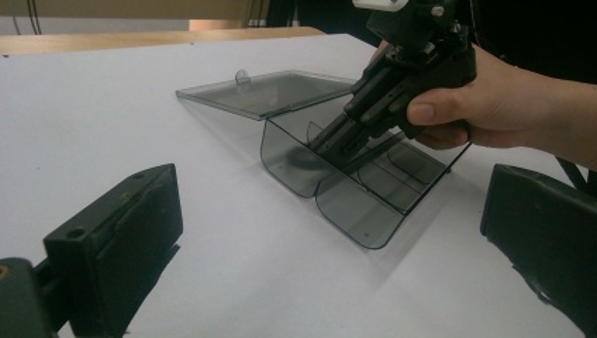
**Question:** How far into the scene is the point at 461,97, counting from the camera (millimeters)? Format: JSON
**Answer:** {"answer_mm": 215}

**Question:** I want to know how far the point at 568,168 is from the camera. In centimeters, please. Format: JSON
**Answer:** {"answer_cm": 39.9}

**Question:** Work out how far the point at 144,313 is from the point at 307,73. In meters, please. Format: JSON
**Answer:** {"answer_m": 0.375}

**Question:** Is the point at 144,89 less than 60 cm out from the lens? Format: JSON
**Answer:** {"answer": true}

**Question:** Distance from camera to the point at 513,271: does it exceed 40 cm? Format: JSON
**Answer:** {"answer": false}

